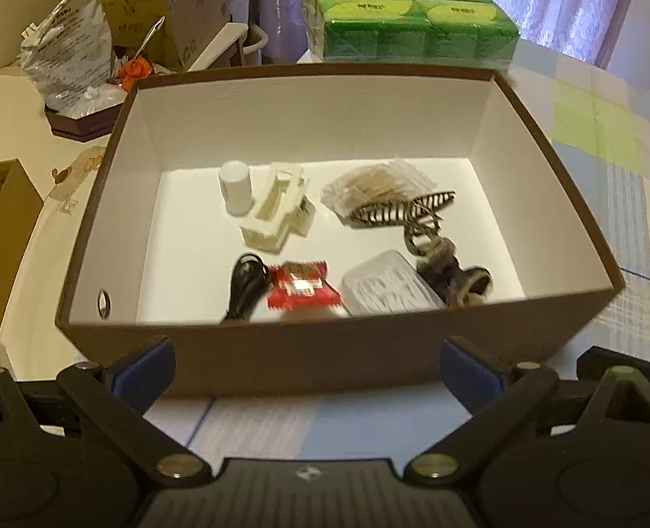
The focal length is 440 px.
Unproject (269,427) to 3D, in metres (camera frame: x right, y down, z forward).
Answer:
(-0.038, 0.115, 0.288)

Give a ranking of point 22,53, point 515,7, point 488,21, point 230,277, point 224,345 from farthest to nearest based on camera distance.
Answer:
1. point 515,7
2. point 22,53
3. point 488,21
4. point 230,277
5. point 224,345

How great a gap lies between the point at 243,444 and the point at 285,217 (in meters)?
0.189

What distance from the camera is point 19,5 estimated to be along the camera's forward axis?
3.423 ft

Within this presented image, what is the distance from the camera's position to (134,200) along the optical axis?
0.338m

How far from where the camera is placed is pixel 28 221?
2.271ft

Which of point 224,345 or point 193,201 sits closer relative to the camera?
point 224,345

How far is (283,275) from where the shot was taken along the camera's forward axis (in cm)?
32.1

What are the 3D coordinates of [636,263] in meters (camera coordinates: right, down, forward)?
(0.335, 0.005, 0.380)

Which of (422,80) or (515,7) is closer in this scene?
(422,80)

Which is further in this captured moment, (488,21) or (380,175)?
(488,21)

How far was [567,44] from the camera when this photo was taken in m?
1.274

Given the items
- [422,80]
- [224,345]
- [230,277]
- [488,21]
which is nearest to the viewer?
[224,345]

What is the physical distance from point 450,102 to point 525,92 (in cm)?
23.8

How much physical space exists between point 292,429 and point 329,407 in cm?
3.0

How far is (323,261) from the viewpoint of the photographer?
364 mm

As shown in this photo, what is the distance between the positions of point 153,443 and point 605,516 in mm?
72

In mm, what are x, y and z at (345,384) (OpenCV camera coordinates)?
(14, 83, 291)

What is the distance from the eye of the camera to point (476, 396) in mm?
113

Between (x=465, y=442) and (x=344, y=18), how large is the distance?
1.584 feet

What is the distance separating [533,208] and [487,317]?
0.504 ft

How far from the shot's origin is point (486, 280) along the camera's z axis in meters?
0.317

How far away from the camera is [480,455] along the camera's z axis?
65 millimetres
